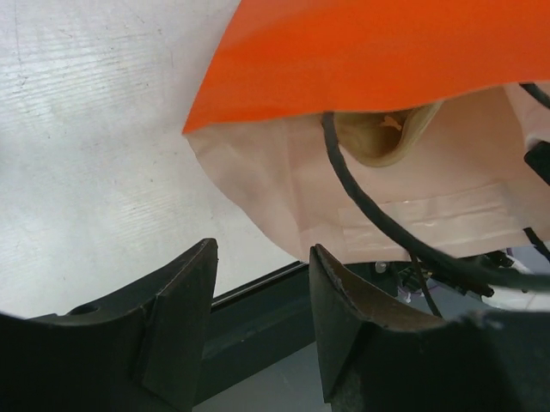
Input: Which is nearer to the camera, would you say: the spot at column 140, row 161 or the spot at column 182, row 263?
Output: the spot at column 182, row 263
Input: the depth at the spot at column 66, row 206?
Output: 340 millimetres
Input: Q: distance between the spot at column 88, row 191 and the spot at column 63, row 217?
Output: 36 millimetres
Input: how far away is the spot at column 63, row 217 from the camera in this shot
Output: 341 millimetres
Input: If I drew a straight line from the spot at column 339, row 343 to the spot at column 182, row 263, how long would it be?
Output: 59 millimetres
Input: i need the depth for the spot at column 339, row 343
Output: 79 millimetres
Input: Checking: how far is the spot at column 230, row 293 from the spot at column 66, row 206?
Output: 222 millimetres
Input: please estimate depth for the spot at column 88, row 191
Output: 345 millimetres
